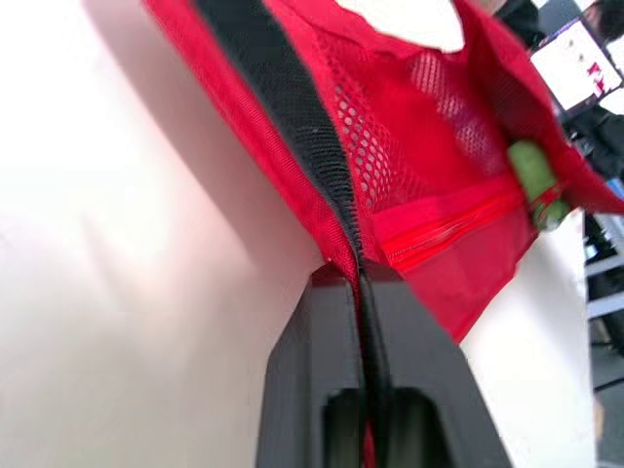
<question>Give me the depth of the black strip at (x=292, y=116). Give it in cm. Roughly is fine. Leave out the unit.</question>
<answer>10</answer>
<question>Give me the depth of the surface at (x=355, y=65). Give it in cm. Roughly is fine. Leave out the unit.</question>
<answer>17</answer>
<question>Give me the depth of the surface at (x=48, y=89). Give it in cm. Roughly is fine. Leave out the unit.</question>
<answer>9</answer>
<question>Give me the depth of the surface at (x=383, y=58). Give it in cm. Roughly is fine. Leave out the unit.</question>
<answer>19</answer>
<question>Give me the depth of the surface at (x=25, y=381). Give it in cm. Roughly is fine. Leave out the unit.</question>
<answer>7</answer>
<question>Give me the depth of the surface at (x=65, y=339). Give it in cm. Roughly is fine. Leave out the unit.</question>
<answer>7</answer>
<question>how far away is the surface at (x=512, y=259) from the camera in this shot
Give it in cm. Roughly is fine. Leave out the unit.</question>
<answer>22</answer>
